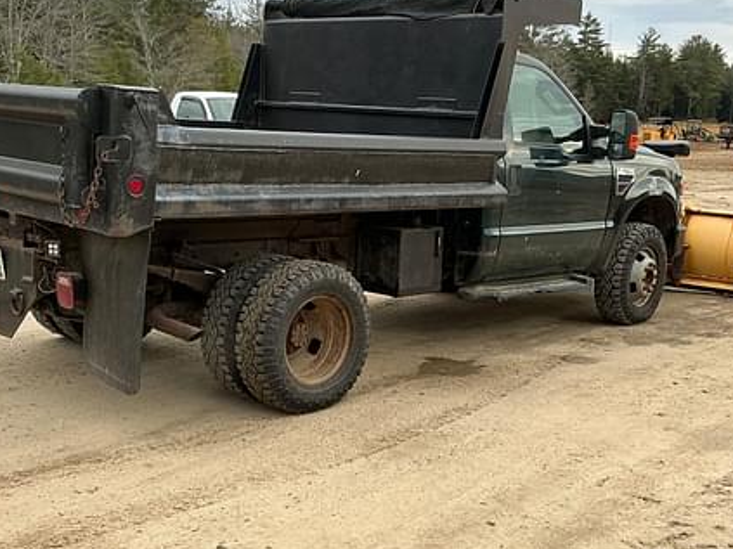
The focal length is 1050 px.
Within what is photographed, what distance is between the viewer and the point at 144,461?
503 centimetres

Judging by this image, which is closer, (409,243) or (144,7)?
(409,243)

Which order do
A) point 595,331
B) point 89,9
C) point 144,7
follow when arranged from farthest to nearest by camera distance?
point 144,7 → point 89,9 → point 595,331

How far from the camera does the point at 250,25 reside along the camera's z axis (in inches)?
1611

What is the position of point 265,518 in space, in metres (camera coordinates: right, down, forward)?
(-0.42, 1.03, 4.41)

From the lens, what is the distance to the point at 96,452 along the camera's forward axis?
16.8 feet

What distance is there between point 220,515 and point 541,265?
378 cm

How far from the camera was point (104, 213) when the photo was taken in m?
4.51

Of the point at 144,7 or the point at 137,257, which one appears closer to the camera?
the point at 137,257

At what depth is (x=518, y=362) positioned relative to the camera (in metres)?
7.22

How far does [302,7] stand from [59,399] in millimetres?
3539

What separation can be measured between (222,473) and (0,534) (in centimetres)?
109

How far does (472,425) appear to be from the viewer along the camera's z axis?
5.78 metres

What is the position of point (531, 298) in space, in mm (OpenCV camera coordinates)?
(1499, 222, 9614)

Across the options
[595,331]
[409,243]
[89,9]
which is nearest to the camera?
[409,243]

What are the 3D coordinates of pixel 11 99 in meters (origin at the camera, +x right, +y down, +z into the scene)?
(-1.64, -0.81, 4.82)

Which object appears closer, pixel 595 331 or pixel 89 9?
pixel 595 331

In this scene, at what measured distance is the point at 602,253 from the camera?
8104 millimetres

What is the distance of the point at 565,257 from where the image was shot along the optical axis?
767 cm

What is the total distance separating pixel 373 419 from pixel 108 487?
5.35ft

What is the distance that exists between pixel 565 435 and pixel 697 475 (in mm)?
768

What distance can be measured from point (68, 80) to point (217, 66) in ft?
22.7

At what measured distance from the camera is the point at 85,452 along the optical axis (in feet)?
16.8
